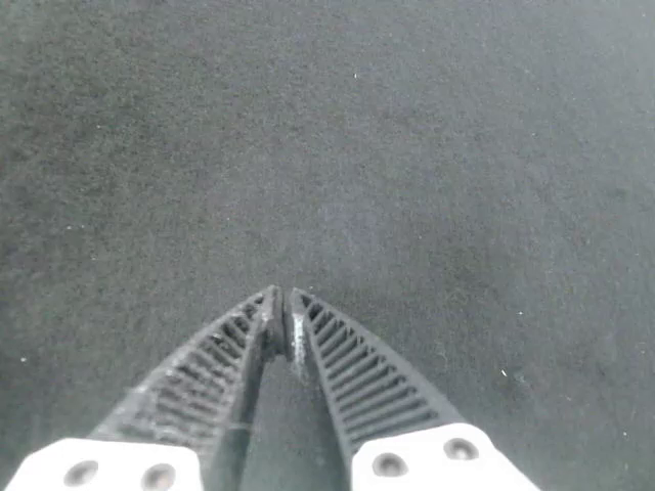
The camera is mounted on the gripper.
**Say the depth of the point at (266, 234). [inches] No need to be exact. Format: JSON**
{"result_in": 7}

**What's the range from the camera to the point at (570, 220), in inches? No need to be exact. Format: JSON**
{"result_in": 8}

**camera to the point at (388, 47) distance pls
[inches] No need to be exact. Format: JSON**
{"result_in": 9}

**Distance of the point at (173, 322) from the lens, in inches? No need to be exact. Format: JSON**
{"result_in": 6}

